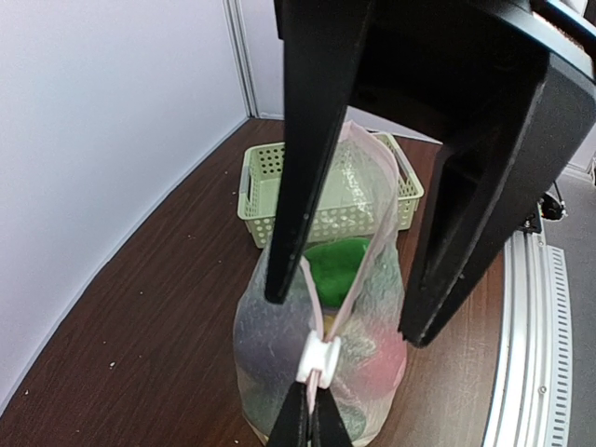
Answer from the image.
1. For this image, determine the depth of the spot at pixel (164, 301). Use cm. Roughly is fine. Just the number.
48
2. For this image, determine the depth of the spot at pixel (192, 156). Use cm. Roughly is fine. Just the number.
76
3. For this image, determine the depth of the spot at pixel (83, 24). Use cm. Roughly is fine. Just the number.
38
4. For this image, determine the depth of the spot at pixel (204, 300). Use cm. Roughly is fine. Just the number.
47
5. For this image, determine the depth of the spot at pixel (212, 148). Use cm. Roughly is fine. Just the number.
79
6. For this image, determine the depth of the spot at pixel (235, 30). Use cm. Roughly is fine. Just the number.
74
